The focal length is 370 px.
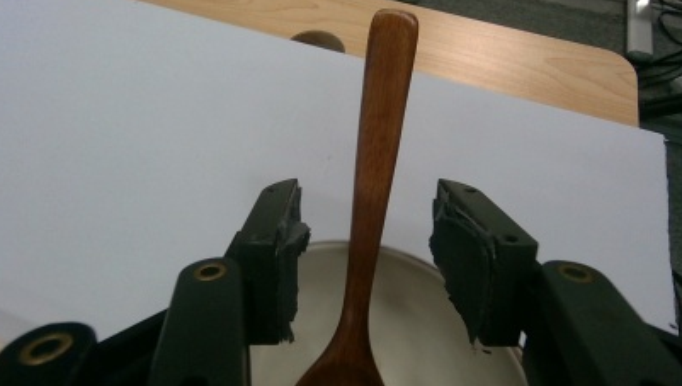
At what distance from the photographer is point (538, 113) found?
0.24m

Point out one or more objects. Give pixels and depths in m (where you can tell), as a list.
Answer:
- white bowl (419, 342): 0.127 m
- brown wooden spoon (376, 174)

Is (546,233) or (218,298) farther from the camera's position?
(546,233)

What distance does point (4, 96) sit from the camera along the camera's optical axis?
0.25 m

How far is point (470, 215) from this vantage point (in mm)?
84

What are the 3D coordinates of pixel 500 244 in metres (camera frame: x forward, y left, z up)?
(0.071, -0.031, -0.010)

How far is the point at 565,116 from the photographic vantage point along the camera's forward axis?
0.775 feet

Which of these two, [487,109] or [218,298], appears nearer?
[218,298]

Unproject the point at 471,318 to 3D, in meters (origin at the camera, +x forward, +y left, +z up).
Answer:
(0.080, -0.028, -0.027)

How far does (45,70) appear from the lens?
0.26 metres

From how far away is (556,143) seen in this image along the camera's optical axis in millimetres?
228

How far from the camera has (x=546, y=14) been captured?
105.3cm

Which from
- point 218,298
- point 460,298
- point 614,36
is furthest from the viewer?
point 614,36

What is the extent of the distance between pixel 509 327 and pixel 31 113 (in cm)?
30.5

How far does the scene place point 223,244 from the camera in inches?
7.96

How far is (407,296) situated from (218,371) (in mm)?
91

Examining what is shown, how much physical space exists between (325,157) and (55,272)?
16.0 cm

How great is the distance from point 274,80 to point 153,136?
88 mm
